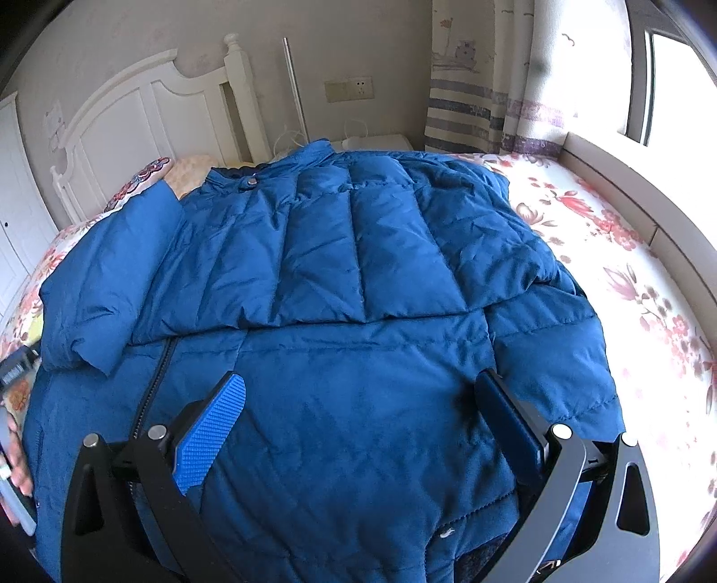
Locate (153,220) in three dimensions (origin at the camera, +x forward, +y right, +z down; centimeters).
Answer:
(18.3, -18.0, -6.7)

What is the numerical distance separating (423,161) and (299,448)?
0.244 m

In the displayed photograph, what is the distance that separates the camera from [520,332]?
11.8 cm

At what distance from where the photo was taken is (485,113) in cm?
54.2

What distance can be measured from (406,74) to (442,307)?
101.3 cm

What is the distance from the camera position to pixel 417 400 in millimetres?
108

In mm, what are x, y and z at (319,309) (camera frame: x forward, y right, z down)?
(140, -21, 6)

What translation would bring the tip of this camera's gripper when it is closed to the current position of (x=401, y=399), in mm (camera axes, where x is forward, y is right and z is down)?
(-20, 16, 6)

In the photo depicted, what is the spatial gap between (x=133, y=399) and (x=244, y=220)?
0.161 metres

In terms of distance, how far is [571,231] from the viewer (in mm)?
207

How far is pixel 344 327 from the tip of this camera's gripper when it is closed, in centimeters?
2.5

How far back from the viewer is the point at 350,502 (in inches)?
3.28

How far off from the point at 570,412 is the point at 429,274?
101 millimetres

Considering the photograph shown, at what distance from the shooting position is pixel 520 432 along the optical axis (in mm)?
68

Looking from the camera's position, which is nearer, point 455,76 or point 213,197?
point 213,197

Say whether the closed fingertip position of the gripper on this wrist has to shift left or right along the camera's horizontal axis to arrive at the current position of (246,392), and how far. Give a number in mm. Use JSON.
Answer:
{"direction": "left", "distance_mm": 56}

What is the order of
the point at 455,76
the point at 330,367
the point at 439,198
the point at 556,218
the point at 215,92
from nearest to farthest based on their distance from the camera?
the point at 330,367, the point at 439,198, the point at 556,218, the point at 455,76, the point at 215,92

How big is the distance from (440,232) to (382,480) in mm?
141

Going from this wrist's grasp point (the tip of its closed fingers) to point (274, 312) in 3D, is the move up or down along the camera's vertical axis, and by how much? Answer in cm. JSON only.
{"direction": "up", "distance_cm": 2.8}

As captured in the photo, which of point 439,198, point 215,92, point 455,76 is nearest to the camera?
point 439,198

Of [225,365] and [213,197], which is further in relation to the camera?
[213,197]

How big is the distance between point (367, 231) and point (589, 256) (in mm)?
201

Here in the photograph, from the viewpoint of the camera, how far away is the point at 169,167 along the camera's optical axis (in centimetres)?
80.0

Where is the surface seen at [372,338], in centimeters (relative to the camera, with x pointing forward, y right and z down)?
(13.1, 0.6, 2.0)

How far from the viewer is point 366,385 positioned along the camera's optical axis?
0.116 metres

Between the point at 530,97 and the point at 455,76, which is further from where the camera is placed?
the point at 455,76

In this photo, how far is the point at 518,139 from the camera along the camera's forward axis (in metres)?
0.311
